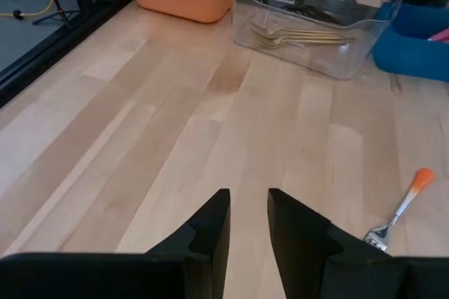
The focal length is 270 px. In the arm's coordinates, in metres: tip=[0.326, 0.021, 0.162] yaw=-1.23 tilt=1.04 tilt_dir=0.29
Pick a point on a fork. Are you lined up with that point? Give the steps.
Fork: at (378, 236)
Going straight down, the gripper lands at: (217, 293)
Offset right in the picture ≈ 0.169 m
Offset up in the picture ≈ 0.057 m
Picture right, in the arm's axes = (cos(yaw), sin(yaw)) = (cos(-1.23), sin(-1.23)) = (0.334, -0.942)
Picture up, in the arm's axes = (-sin(yaw), cos(yaw)) = (0.942, 0.334)
Move = offset right × picture right + offset up × picture up = 0.169 × (0.334, -0.942) + 0.057 × (0.942, 0.334) = (0.110, -0.140) m
Target = tip + move = (0.326, 0.021) + (0.110, -0.140) = (0.436, -0.119) m
Length of the move = √(0.110² + (-0.140)²) = 0.178 m
Lined up (within 0.02 m)? 0.178 ≥ 0.02, so no
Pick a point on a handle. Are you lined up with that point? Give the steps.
Handle: at (424, 177)
Going straight down, the gripper lands at: (217, 293)
Offset right in the picture ≈ 0.255 m
Offset up in the picture ≈ 0.133 m
Picture right, in the arm's axes = (cos(yaw), sin(yaw)) = (cos(-1.23), sin(-1.23)) = (0.334, -0.942)
Picture up, in the arm's axes = (-sin(yaw), cos(yaw)) = (0.942, 0.334)
Move = offset right × picture right + offset up × picture up = 0.255 × (0.334, -0.942) + 0.133 × (0.942, 0.334) = (0.210, -0.196) m
Target = tip + move = (0.326, 0.021) + (0.210, -0.196) = (0.536, -0.175) m
Length of the move = √(0.210² + (-0.196)²) = 0.287 m
Lined up (within 0.02 m)? 0.287 ≥ 0.02, so no
